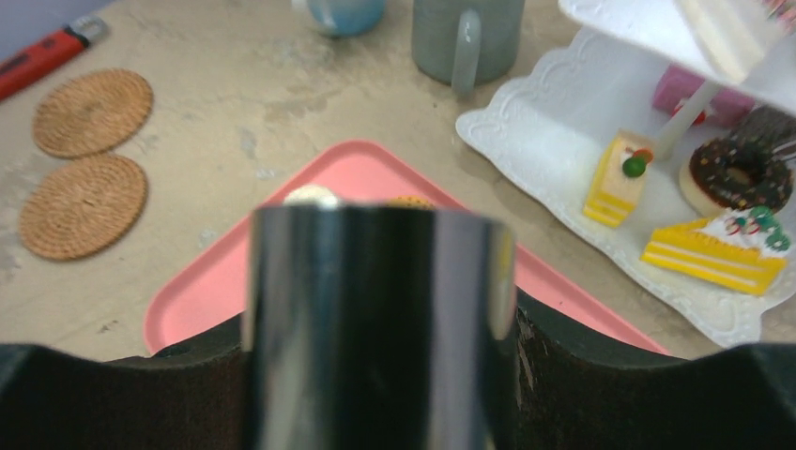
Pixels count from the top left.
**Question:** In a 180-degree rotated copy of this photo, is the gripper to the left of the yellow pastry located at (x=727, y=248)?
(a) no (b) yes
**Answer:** (a)

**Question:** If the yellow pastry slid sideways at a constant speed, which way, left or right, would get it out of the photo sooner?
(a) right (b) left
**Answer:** (a)

